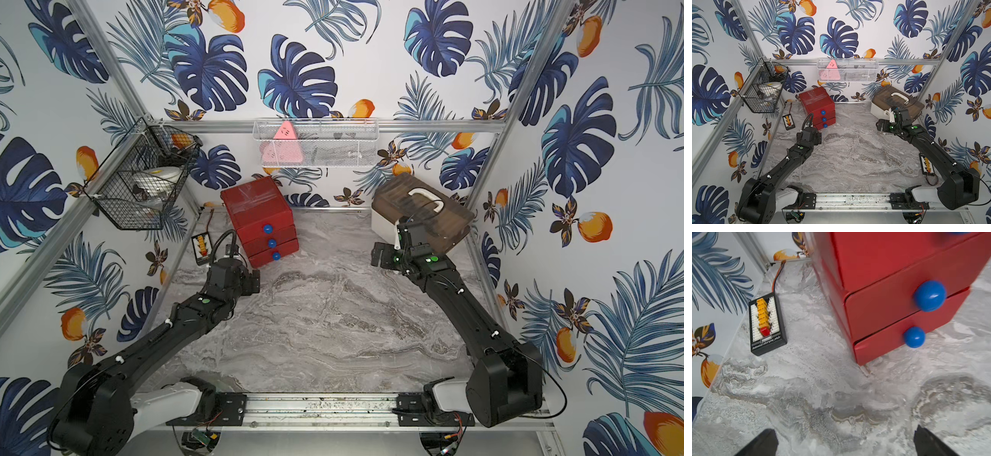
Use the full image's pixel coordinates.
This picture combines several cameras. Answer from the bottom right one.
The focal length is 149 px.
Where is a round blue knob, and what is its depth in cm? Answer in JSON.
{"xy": [929, 296], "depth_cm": 15.7}
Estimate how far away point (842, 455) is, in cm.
20.9
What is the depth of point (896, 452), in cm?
20.1
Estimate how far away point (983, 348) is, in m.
0.246
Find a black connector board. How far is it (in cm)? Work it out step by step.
Location: (767, 323)
Opposite edges: (750, 327), (783, 320)
Size in the image = √((783 - 750)² + (327 - 320)²) = 34 px
Actual size ≈ 7.3 cm
Depth = focal length × actual size / size in the image = 149 × 7.3 / 34 = 32.0 cm
